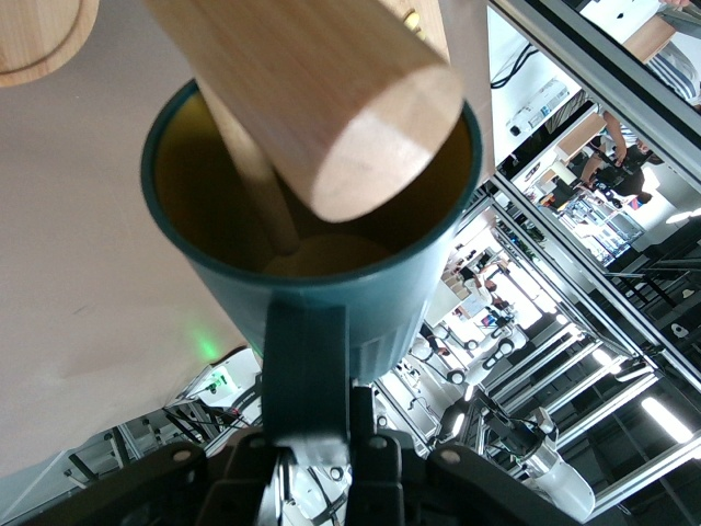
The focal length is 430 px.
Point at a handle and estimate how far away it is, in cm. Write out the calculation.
Pixel: (305, 350)
Endpoints: (263, 383), (348, 383)
Size in pixels = 348 - 263 = 85 px
True size ≈ 1.9 cm
Distance = focal length · true size / size in pixels = 430 · 1.9 / 85 = 9.6 cm
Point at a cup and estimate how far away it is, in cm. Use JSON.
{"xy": [332, 312], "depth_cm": 9.5}
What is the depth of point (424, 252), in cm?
9.1
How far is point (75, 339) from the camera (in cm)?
59.8
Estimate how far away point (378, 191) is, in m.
0.084
